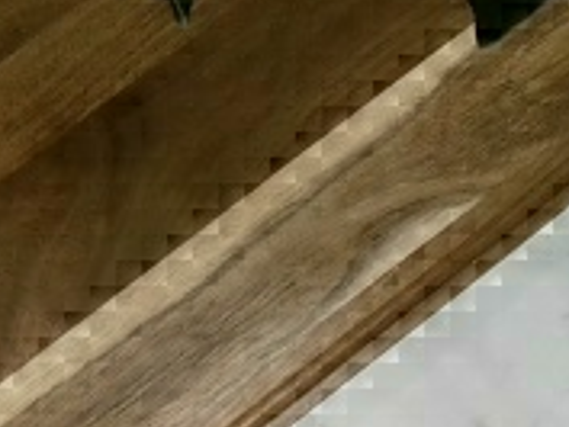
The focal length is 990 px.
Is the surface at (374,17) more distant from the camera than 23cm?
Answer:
yes
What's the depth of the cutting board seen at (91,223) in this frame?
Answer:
Estimated at 43cm.
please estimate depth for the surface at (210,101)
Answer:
It's about 45cm away.
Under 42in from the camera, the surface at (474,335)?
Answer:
yes
